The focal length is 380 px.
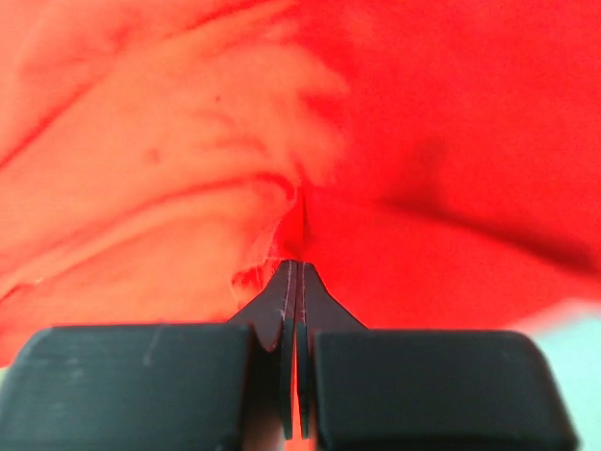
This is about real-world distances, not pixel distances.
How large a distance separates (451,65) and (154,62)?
0.151 metres

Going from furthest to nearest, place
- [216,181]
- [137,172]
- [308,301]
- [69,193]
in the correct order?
1. [69,193]
2. [137,172]
3. [216,181]
4. [308,301]

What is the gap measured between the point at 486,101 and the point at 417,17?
0.134 feet

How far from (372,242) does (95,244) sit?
0.198 m

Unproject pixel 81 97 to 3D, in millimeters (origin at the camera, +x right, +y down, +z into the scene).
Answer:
(-137, -80, 234)

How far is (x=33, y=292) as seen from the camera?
0.317 metres

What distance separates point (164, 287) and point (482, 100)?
0.669ft

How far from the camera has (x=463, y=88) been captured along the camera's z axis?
13.9 cm

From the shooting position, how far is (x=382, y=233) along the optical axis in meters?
0.168

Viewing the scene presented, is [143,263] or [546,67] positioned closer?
[546,67]

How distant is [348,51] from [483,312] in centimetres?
12.2

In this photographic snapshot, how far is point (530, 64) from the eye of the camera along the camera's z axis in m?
0.128

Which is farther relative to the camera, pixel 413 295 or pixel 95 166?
pixel 95 166

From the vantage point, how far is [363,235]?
6.78 inches

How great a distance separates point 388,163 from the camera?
0.159 m

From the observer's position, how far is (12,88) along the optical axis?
0.853ft

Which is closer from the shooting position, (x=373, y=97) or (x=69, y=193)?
(x=373, y=97)

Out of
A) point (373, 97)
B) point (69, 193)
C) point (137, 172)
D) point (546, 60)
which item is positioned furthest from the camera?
point (69, 193)

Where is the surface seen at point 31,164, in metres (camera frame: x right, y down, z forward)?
(-0.197, -0.044, 0.274)

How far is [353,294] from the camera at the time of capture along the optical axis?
179 mm

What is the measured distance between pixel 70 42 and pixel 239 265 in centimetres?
16.7

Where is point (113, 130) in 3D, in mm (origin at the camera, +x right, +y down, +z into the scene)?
(-113, -58, 228)

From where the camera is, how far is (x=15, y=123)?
269 mm
